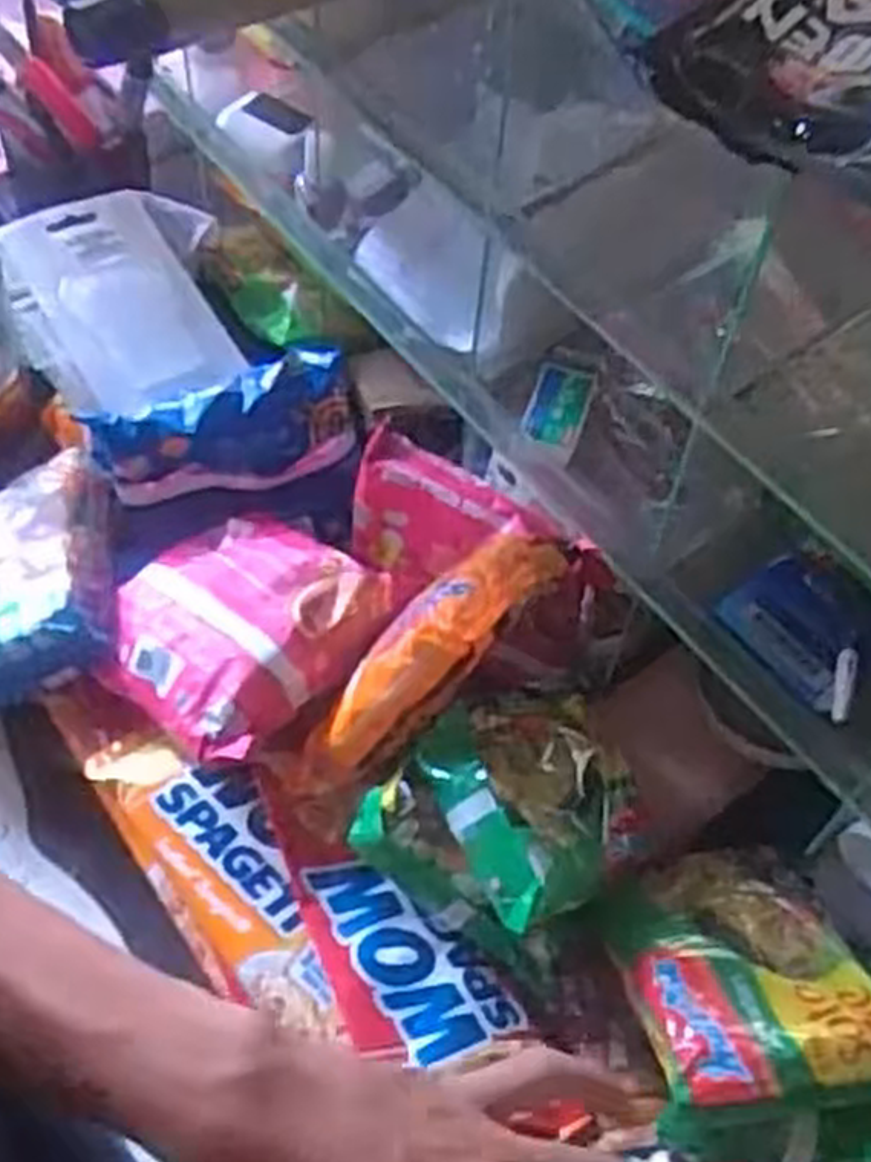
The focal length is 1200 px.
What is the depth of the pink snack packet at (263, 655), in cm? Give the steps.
Endpoints: (315, 537), (154, 725)
Actual size ≈ 11.7 cm
Size in the image = √((315 − 154)² + (725 − 537)²) = 248 px
Distance from the camera = focal length × actual size / size in the image = 1200 × 11.7 / 248 = 56.6 cm
